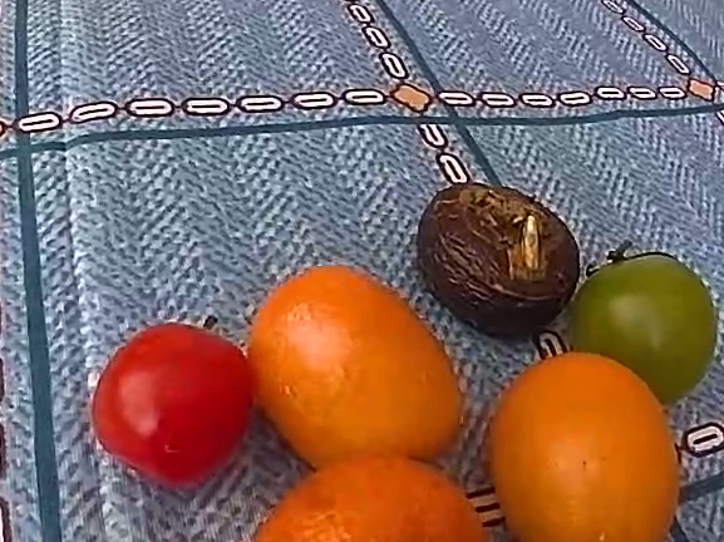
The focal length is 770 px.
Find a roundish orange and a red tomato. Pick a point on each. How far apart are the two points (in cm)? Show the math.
Roundish orange: at (580, 443), depth ≈ 13.1 cm
Red tomato: at (176, 393), depth ≈ 12.5 cm
Difference in the image plane ≈ 6.9 cm
Depth difference = 13.1 - 12.5 = 0.6 cm
Distance = √(difference in the image plane² + depth difference²) = √(6.9² + 0.6²) = 6.9 cm
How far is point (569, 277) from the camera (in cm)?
17.3
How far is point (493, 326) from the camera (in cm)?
17.3
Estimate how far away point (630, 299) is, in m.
0.161
